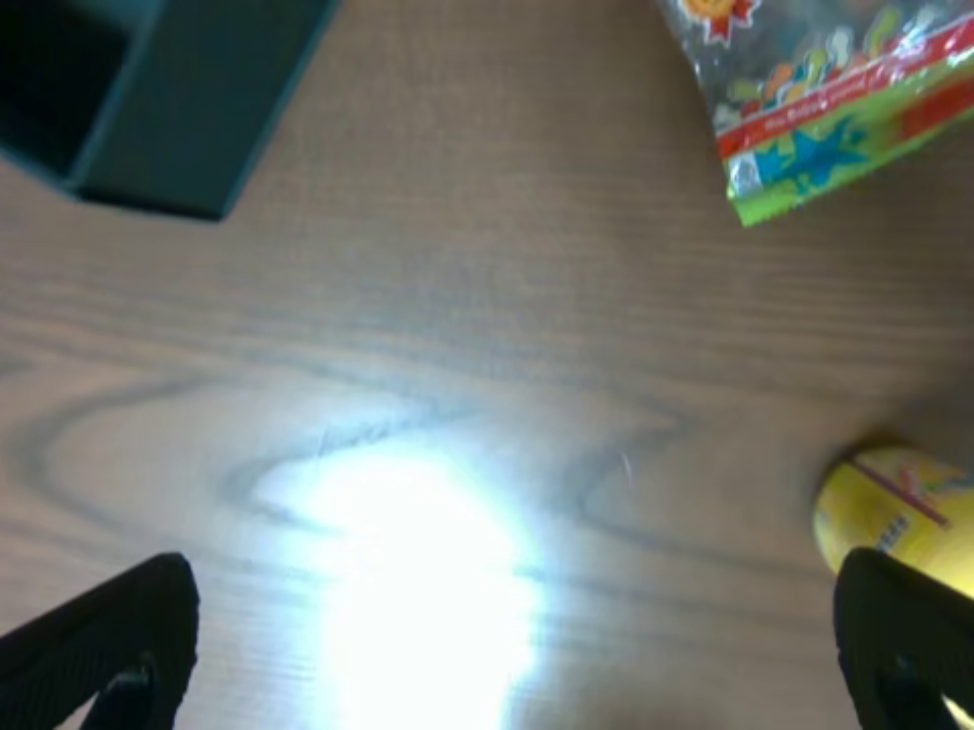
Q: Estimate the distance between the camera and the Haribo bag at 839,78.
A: 20.7 cm.
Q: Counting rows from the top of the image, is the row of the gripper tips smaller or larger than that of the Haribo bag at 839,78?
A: Larger.
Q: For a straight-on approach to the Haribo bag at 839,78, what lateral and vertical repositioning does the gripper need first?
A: Right: 10.5 cm and up: 6.7 cm.
